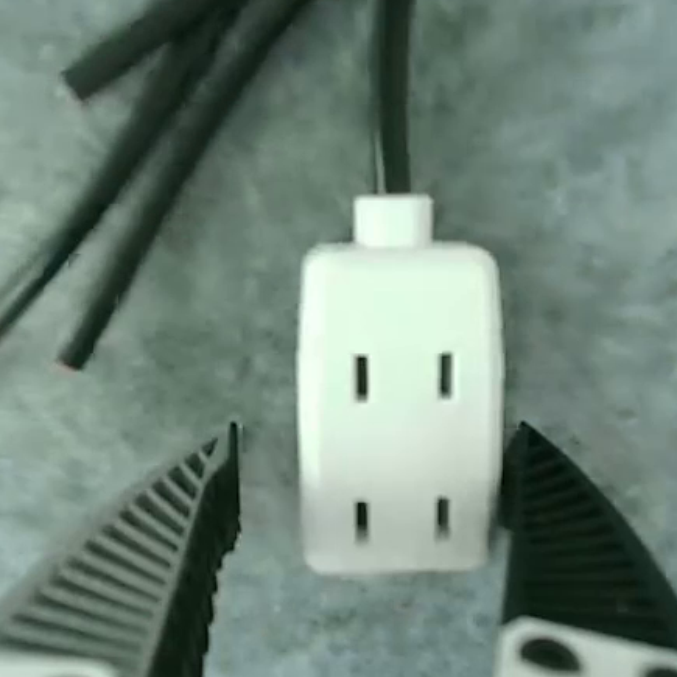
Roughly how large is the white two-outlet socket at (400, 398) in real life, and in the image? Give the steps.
Physical span ≈ 5.8 cm
Endpoints: (400, 196), (400, 570)
Span in the image = 570 − 196 = 374 px
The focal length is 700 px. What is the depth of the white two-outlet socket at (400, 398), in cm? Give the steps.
Distance = focal length × physical span ÷ span in the image = 700 × 5.8 ÷ 374 = 10.9 cm
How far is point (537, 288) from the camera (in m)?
0.127
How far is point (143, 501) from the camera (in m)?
0.103
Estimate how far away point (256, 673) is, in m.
0.152
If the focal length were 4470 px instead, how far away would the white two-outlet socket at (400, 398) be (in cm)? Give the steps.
Distance = focal length × physical span ÷ span in the image = 4470 × 5.8 ÷ 374 = 69.3 cm
